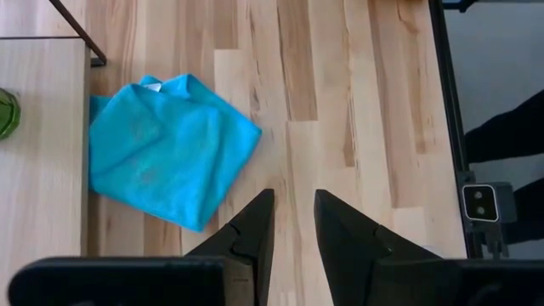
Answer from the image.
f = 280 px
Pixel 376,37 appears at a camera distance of 0.386 meters.
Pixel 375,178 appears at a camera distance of 0.354 meters.
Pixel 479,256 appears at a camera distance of 0.347 meters.
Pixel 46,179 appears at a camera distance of 0.281 meters.
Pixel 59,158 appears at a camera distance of 0.286 meters.
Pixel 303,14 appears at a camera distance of 0.384 meters.
